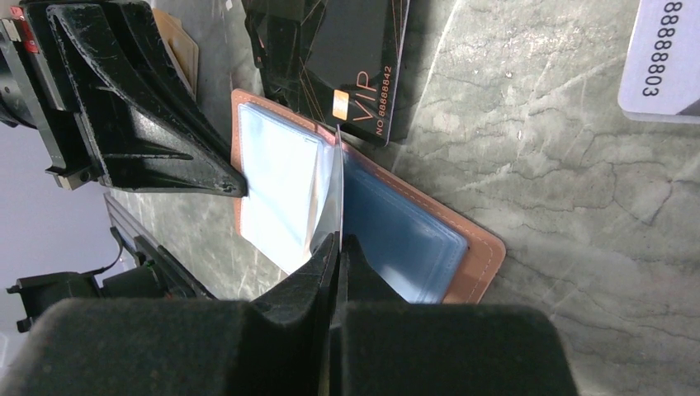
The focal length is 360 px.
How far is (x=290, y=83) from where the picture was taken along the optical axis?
168 millimetres

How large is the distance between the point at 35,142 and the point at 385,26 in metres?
0.688

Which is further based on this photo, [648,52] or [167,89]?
[167,89]

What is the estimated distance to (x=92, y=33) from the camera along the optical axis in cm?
17.6

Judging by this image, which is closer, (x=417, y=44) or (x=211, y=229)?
(x=417, y=44)

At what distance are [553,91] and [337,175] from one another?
0.089 metres

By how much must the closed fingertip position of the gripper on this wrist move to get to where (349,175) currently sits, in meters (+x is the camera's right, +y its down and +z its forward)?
(0.003, -0.028, 0.007)

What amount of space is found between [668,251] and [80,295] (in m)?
0.500

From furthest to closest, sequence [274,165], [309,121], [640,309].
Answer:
[274,165] > [309,121] > [640,309]

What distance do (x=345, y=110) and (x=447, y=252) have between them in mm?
68

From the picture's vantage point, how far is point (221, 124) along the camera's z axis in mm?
248

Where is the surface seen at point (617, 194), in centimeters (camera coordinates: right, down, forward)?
(6.9, -0.1, 9.4)

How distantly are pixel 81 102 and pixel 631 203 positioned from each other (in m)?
0.242

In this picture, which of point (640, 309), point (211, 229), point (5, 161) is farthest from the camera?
point (5, 161)

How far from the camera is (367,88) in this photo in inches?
5.26

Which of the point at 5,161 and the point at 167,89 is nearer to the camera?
the point at 167,89

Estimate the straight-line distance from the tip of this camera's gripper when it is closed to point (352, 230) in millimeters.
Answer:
13

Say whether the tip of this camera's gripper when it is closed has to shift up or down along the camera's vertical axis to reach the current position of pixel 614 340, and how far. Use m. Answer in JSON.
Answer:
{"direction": "down", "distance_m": 0.024}

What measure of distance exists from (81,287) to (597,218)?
494mm

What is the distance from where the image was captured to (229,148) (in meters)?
0.221

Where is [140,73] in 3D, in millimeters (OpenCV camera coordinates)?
(-122, -70, 201)

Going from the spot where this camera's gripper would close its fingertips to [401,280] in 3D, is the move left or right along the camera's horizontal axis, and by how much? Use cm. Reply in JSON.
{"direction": "right", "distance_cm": 2.4}

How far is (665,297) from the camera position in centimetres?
9.2

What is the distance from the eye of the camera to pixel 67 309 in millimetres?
33

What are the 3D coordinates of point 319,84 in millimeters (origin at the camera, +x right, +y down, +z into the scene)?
(-15, -47, 151)

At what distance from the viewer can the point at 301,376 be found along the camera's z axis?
0.057m

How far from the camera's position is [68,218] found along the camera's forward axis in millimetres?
630
